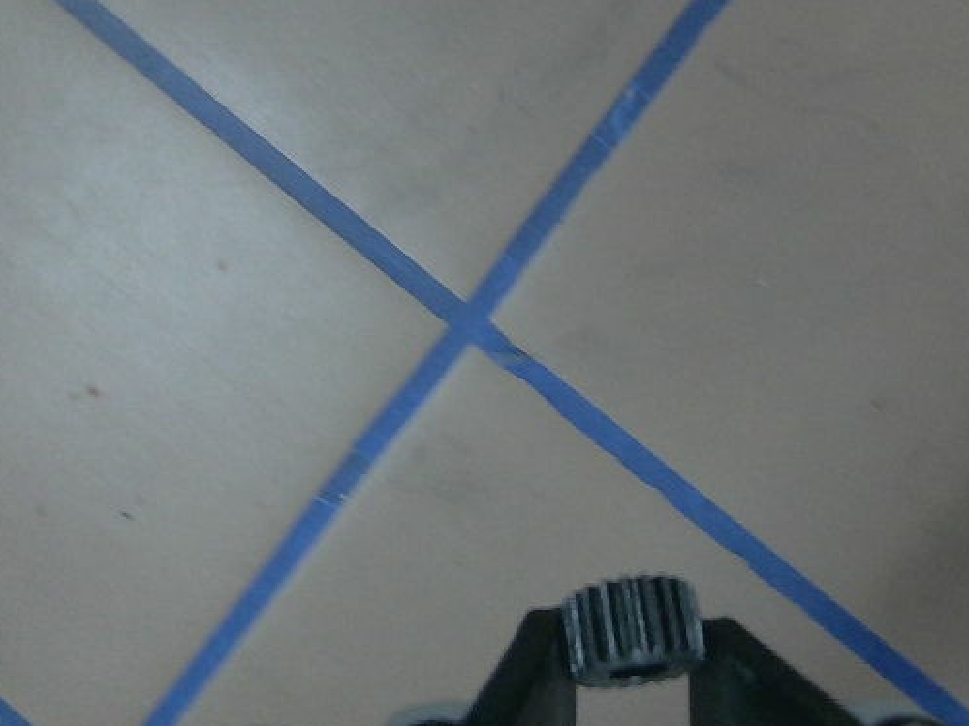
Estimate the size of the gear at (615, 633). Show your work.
Real size ≈ 2.2 cm
Edges: (564, 641), (702, 621)
Size in the image = √((702 - 564)² + (641 - 621)²) = 139 px
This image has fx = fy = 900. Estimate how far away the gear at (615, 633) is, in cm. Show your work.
Distance = focal length · real size / size in the image = 900 · 2.2 / 139 = 14.2 cm
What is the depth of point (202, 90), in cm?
31.9
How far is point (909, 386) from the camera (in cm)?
29.8
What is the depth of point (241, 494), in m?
0.335
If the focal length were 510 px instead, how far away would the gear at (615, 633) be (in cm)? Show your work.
Distance = focal length · real size / size in the image = 510 · 2.2 / 139 = 8.1 cm
